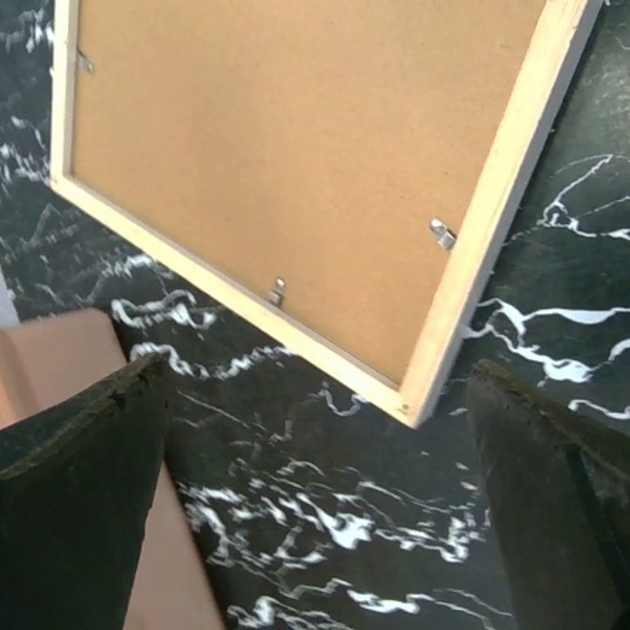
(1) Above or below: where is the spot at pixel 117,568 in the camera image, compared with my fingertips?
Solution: The spot at pixel 117,568 appears below the fingertips in the camera image.
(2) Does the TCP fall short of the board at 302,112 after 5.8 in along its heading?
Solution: Yes.
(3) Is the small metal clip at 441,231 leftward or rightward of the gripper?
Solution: For the small metal clip at 441,231, it's right.
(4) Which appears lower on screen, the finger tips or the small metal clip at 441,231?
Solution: The finger tips are lower in the image.
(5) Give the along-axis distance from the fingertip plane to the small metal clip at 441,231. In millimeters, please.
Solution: 129 mm or so.
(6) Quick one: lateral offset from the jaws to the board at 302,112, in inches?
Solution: About 0.4 in to the left.
